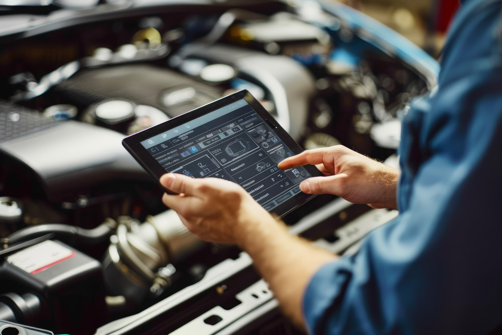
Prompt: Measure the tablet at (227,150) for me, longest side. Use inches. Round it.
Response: 11 in or so.

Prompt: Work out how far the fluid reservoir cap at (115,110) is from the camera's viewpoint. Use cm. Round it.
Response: 108 cm from the camera.

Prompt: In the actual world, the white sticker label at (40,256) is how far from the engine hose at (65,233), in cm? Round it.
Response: Roughly 7 cm in a straight line.

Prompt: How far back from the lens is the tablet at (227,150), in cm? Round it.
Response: Somewhere near 87 cm.

